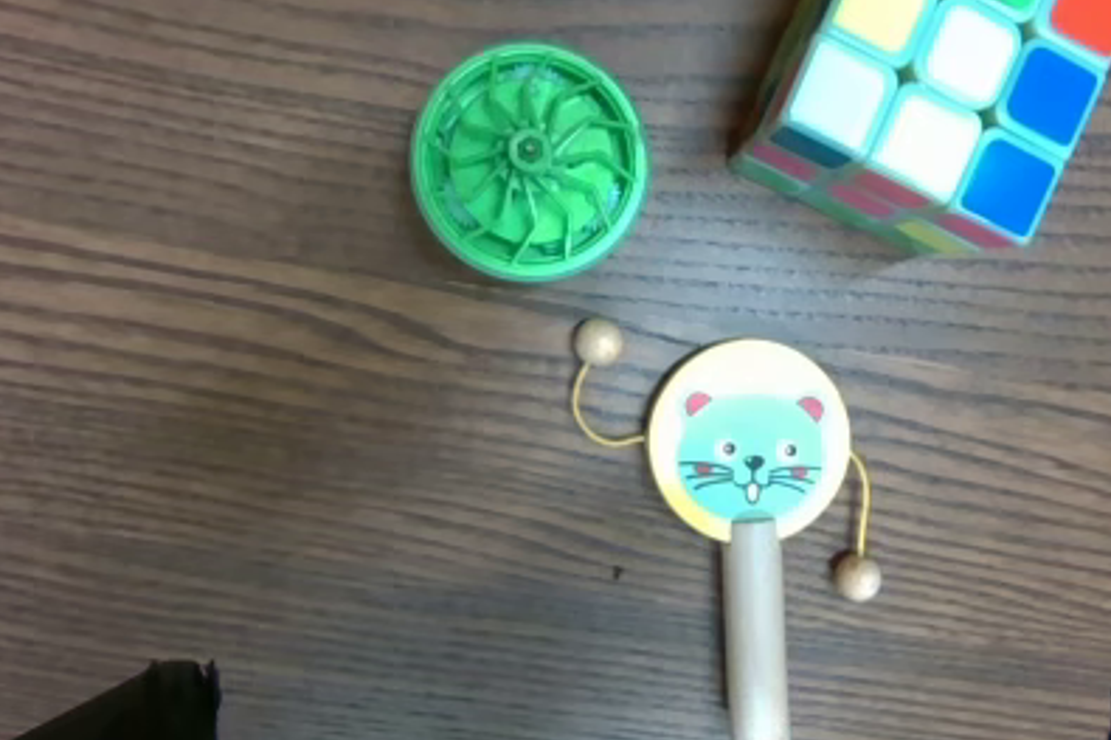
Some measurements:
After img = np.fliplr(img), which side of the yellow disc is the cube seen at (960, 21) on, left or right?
left
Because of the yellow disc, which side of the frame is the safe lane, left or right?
left
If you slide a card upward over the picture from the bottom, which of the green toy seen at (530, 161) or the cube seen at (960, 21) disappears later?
the cube
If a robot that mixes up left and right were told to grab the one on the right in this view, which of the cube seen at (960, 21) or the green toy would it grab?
the green toy
